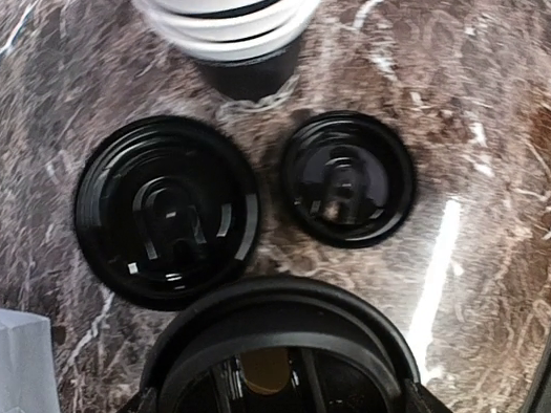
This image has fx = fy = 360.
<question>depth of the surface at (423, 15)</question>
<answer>256 mm</answer>
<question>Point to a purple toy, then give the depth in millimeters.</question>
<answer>not found</answer>
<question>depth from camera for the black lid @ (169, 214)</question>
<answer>170 mm</answer>
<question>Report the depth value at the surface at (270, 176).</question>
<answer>243 mm</answer>
